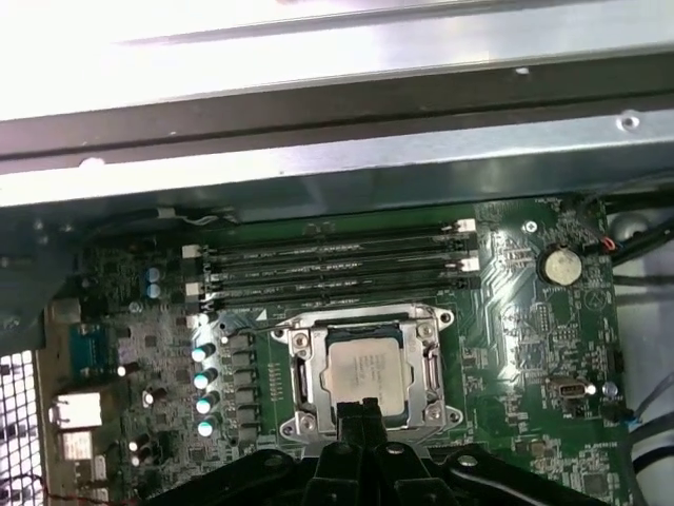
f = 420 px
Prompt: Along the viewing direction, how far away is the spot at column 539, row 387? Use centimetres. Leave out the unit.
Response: 23.3

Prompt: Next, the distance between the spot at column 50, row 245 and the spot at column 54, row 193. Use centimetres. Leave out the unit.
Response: 11.2

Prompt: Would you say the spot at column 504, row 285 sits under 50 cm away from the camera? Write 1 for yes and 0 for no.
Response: 1

